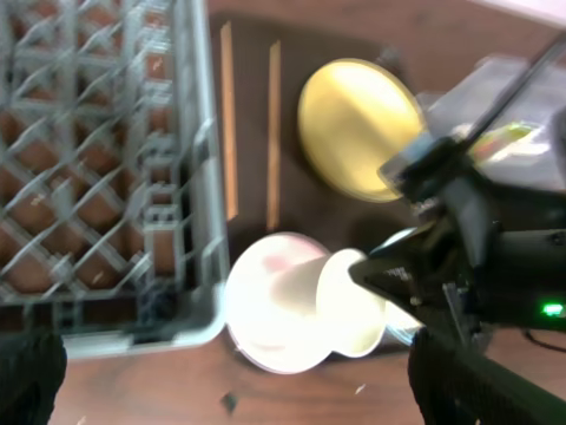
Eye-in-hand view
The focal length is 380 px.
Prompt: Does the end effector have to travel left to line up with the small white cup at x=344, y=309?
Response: No.

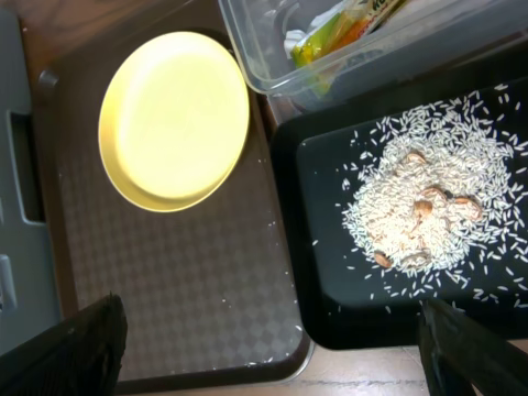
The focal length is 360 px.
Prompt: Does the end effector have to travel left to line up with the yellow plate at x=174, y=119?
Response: Yes.

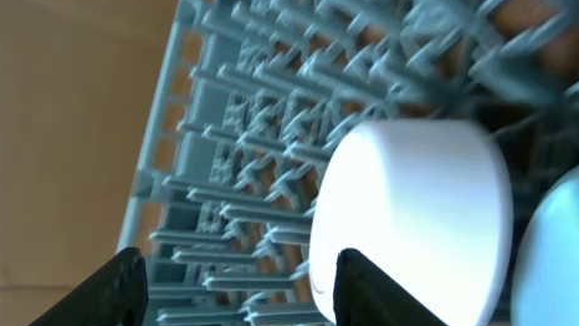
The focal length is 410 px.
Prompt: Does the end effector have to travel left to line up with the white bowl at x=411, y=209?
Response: No.

